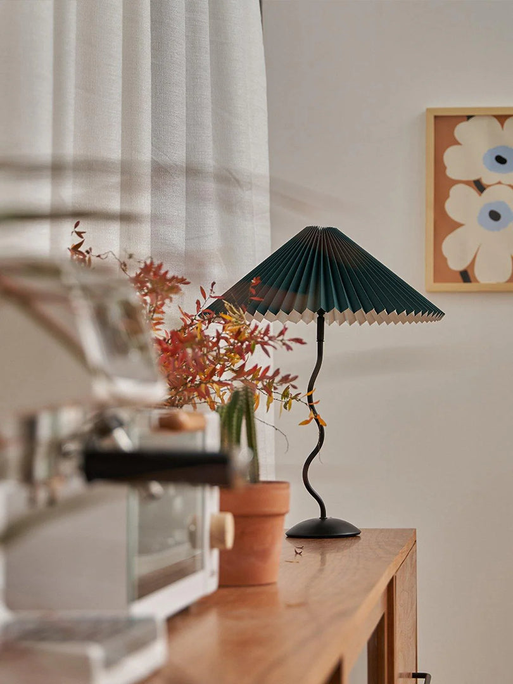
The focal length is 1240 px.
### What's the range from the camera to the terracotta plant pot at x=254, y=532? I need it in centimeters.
157.7 cm

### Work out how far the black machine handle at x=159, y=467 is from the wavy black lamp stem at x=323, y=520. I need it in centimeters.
120.9 cm

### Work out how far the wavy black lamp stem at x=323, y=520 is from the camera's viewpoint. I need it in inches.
87.2 in

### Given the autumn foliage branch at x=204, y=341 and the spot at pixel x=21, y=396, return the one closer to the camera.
the spot at pixel x=21, y=396

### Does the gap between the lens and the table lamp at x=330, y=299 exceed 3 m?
no

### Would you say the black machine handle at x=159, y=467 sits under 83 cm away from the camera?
no

